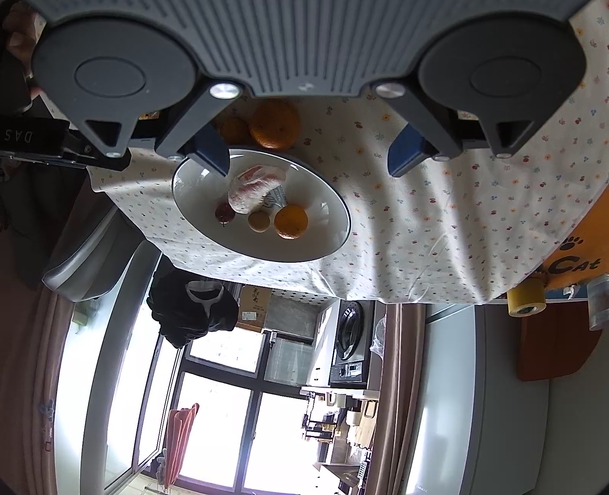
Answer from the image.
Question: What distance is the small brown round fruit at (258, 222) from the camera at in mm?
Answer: Close to 343 mm.

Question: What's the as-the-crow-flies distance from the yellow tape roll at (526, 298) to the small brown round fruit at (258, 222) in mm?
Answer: ~460 mm

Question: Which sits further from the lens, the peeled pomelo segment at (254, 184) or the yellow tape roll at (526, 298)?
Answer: The more distant is the yellow tape roll.

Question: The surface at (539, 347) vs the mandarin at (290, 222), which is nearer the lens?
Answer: The mandarin at (290, 222) is closer.

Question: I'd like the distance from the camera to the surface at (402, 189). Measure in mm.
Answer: 278 mm, roughly.

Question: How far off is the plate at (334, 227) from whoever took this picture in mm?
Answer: 319 mm or so.

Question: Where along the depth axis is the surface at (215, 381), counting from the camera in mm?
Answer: 2403 mm or so.

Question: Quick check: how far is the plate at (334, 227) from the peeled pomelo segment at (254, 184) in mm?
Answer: Somewhere around 102 mm.

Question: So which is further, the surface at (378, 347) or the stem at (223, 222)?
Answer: The surface at (378, 347), it's more distant.

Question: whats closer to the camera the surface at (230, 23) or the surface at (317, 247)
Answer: It's the surface at (230, 23).

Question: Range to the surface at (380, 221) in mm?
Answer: Around 326 mm.

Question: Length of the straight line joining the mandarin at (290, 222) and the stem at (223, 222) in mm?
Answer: Close to 93 mm.

